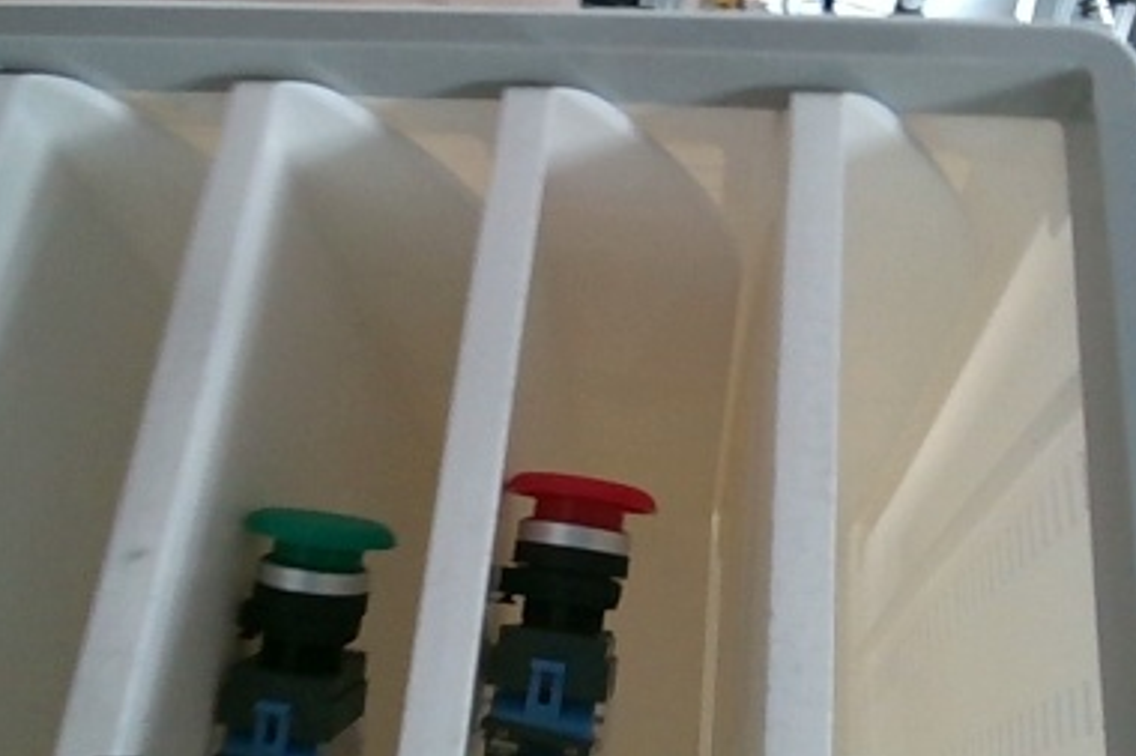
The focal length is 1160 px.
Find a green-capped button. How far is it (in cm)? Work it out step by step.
Position in the image: (303, 661)
Edges: (232, 663), (365, 683)
Size in the image = sqrt((365 - 232)^2 + (683 - 663)^2) = 134 px
True size ≈ 3.4 cm
Distance from the camera = focal length * true size / size in the image = 1160 * 3.4 / 134 = 29.4 cm
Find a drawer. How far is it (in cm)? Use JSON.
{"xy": [632, 321], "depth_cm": 36.6}
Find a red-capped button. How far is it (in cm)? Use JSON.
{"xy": [563, 629], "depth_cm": 28.4}
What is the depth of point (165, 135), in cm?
30.7
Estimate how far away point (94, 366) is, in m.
0.33
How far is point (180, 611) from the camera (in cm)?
24.6
